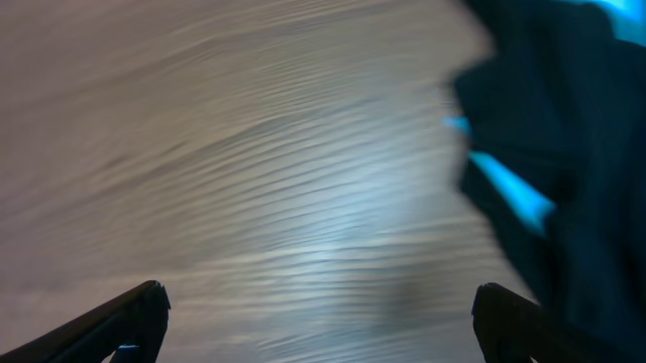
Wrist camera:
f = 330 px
Does the robot need to move its hand up or down, as its camera sees things, to point at the garment at pixel (552, 96)?

Up.

Is the garment at pixel (552, 96) on the gripper's right or left side?

Right.

From the fingertips, how far forward (along the gripper axis) is the garment at pixel (552, 96), in cm?

Approx. 17.0 cm.

